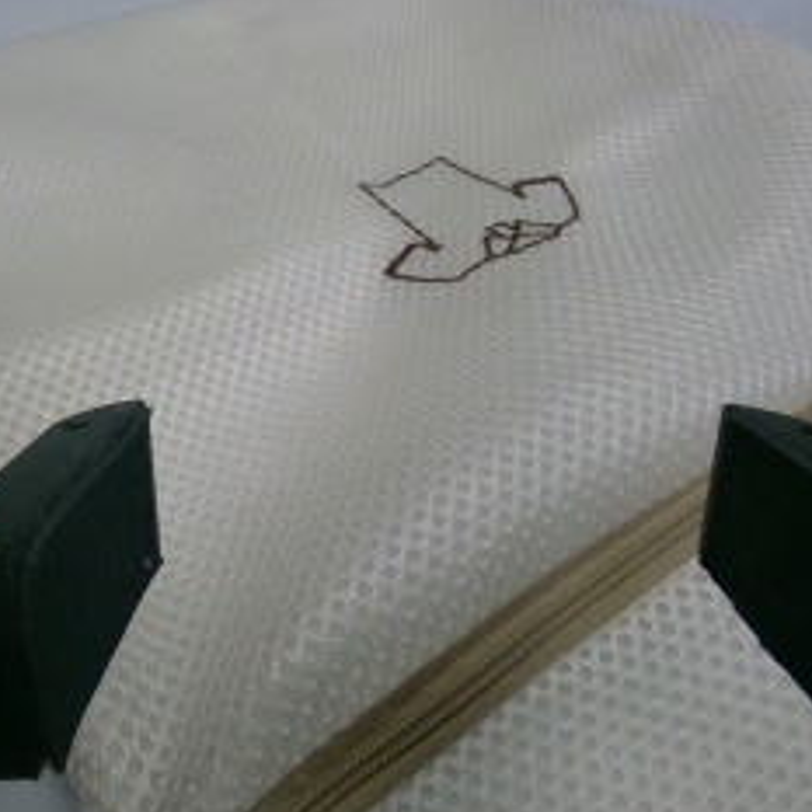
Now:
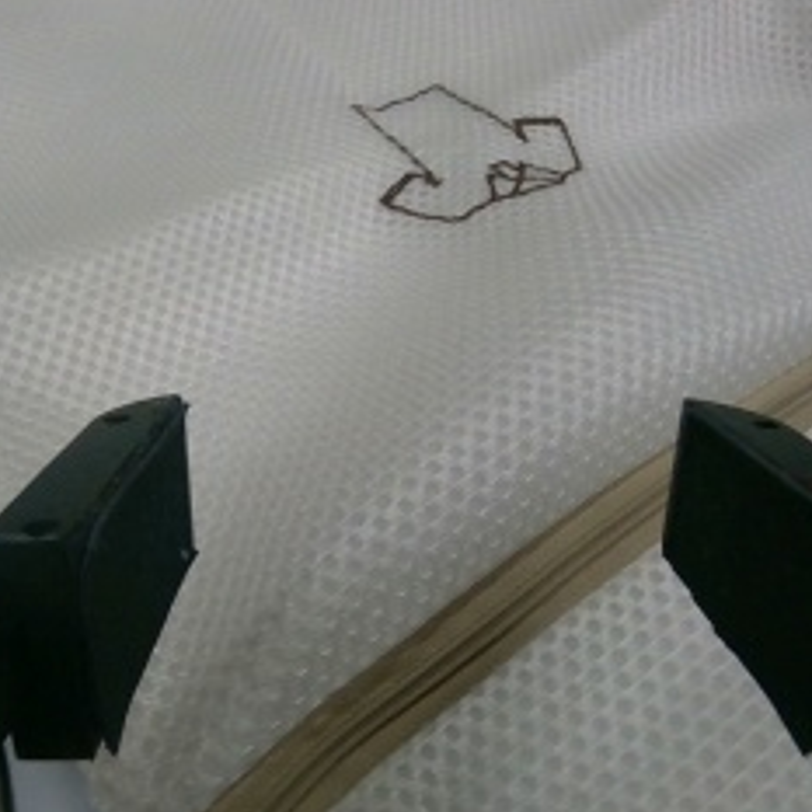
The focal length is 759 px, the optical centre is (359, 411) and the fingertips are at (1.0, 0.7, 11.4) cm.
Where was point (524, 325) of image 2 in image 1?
[521, 380]
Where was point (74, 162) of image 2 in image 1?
[97, 240]
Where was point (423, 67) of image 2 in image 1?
[427, 143]
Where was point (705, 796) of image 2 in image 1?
out of view
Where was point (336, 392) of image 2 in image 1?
[338, 456]
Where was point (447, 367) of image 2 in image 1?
[445, 430]
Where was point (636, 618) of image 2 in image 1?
[645, 649]
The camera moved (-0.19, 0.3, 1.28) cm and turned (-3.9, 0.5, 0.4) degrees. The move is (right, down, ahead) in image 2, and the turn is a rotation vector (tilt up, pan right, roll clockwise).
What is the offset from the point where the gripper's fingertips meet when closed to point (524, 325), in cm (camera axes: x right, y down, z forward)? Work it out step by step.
Match in image 1: (521, 380)
Lens distortion: small
Without the rotation = (521, 380) rotated by (3.9, -0.5, -0.4) degrees = (515, 327)
Parallax in x = 515 - 524 = -9 px, too small to triangulate
Depth ~ 16.3 cm
Right of the camera = (x - centre x) * depth / focal length = (524 - 359) * 16.3 / 759 = 3.5 cm
Down from the camera = (y - centre y) * depth / focal length = (325 - 411) * 16.3 / 759 = -1.8 cm
From the fingertips = (right, down, depth) - fingertips = (3.5, -1.8, 16.3) - (1.0, 0.7, 11.4) = (2.5, -2.5, 4.9) cm
Is that point where the fingertips would close? no
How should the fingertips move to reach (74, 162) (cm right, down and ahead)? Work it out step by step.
Match in image 1: (97, 240)
Lens distortion: small
Without the rotation = (97, 240) rotated by (3.9, -0.5, -0.4) degrees = (83, 186)
Parallax in y = 186 - 162 = 24 px
Pixels from centre = 186 - 411 = -225 px
Depth = (focal length * move down - pixels from centre * move ahead) / parallax = (759 * 0.3 - (-225) * 1.28) / 24 = (227.7 - (-288)) / 24 = 515.7 / 24 = 21.5 cm
Right of the camera = (x - centre x) * depth / focal length = (74 - 359) * 21.5 / 759 = -8.1 cm
Down from the camera = (y - centre y) * depth / focal length = (162 - 411) * 21.5 / 759 = -7.1 cm
From the fingertips = (right, down, depth) - fingertips = (-8.1, -7.1, 21.5) - (1.0, 0.7, 11.4) = (-9.1, -7.8, 10.1) cm
Is that point where the fingertips would close? no
